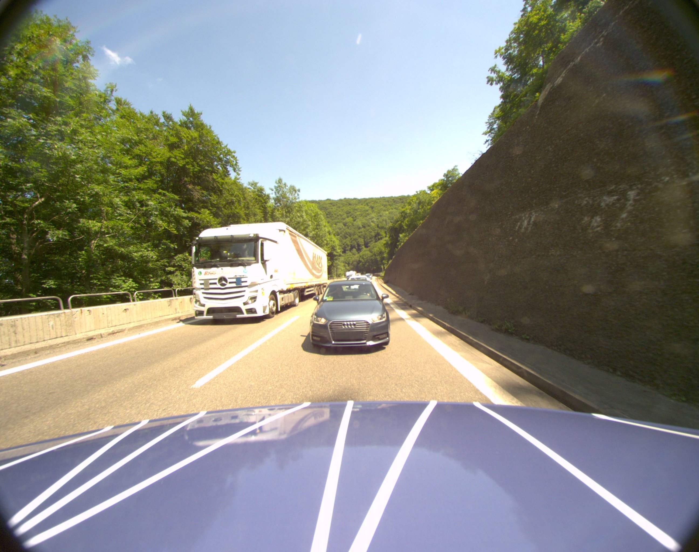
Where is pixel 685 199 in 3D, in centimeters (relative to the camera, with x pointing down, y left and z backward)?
(-90, -379, -278)

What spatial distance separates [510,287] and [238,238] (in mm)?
8283

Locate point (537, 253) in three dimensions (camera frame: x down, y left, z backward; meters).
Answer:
(-0.52, -3.75, -4.94)

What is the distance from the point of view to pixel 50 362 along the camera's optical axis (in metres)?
5.40

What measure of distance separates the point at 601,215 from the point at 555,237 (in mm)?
872

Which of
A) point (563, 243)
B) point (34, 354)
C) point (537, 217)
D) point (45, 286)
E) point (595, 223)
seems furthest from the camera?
point (45, 286)

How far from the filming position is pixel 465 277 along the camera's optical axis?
8.06 metres

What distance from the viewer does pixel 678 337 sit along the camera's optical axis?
8.35 feet

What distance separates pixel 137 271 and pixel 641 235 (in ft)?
67.0

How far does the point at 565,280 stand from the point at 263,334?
23.8 feet

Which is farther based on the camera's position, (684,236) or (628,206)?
(628,206)

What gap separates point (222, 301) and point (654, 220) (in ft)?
32.3

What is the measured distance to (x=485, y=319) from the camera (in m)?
6.18

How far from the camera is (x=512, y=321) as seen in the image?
5.15 m

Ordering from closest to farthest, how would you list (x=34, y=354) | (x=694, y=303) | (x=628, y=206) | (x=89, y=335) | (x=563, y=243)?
(x=694, y=303), (x=628, y=206), (x=563, y=243), (x=34, y=354), (x=89, y=335)

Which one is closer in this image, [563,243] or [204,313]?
[563,243]

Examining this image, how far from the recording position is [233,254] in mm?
10468

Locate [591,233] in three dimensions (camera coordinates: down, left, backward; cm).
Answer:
(-70, -377, -384)

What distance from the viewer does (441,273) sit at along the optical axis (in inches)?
412

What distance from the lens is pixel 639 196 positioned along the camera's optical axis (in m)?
3.25

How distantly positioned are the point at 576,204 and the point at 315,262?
15346mm

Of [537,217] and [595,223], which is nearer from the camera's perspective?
[595,223]

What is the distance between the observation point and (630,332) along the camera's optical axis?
9.75 ft
